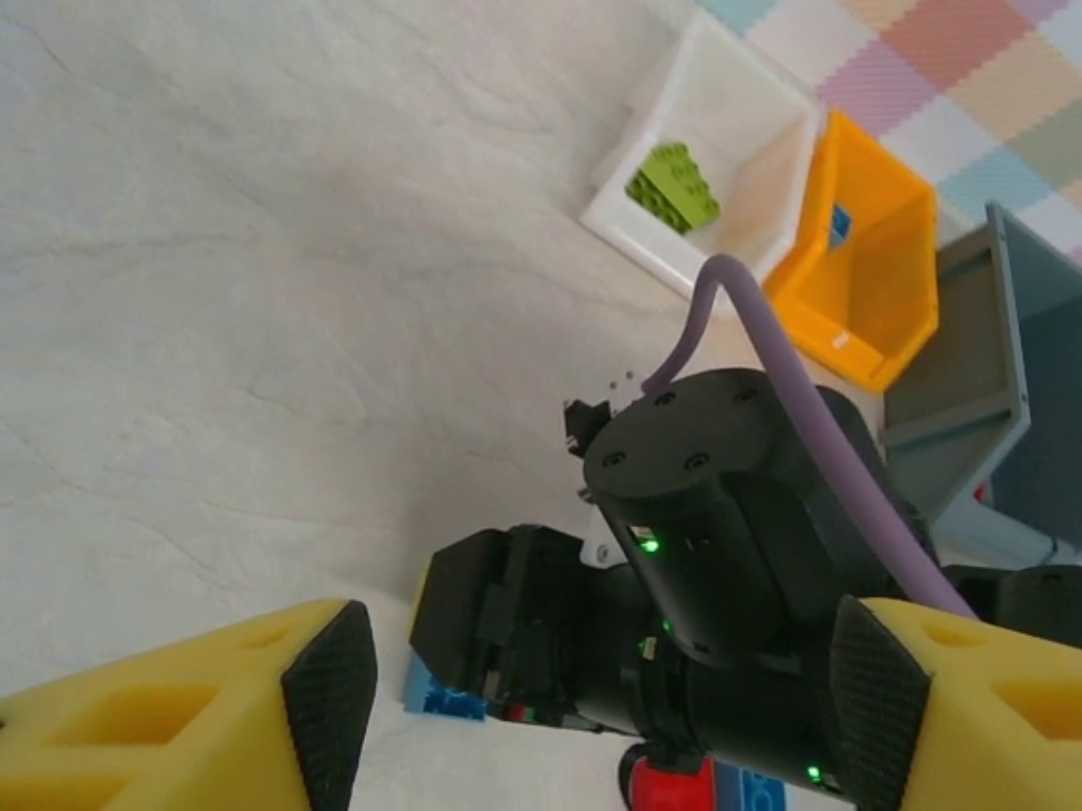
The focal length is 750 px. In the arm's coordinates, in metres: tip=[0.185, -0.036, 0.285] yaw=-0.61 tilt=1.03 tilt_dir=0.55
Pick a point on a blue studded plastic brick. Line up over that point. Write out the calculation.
Blue studded plastic brick: at (424, 695)
Spot straight below the gripper: (229, 691)
Offset right in the image ≈ 0.078 m
Offset up in the image ≈ -0.002 m
Image right, in the arm's axes = (cos(yaw), sin(yaw)) = (cos(-0.61), sin(-0.61)) = (0.820, -0.573)
Image up, in the arm's axes = (-sin(yaw), cos(yaw)) = (0.573, 0.820)
Move = offset right * image right + offset up * image up = 0.078 * (0.820, -0.573) + (-0.002) * (0.573, 0.820) = (0.063, -0.046) m
New position = tip + move = (0.185, -0.036) + (0.063, -0.046) = (0.248, -0.082) m
Length of the move = sqrt(0.063^2 + (-0.046)^2) = 0.078 m
Lined up to begin with (within 0.02 m)? 0.078 >= 0.02, so no
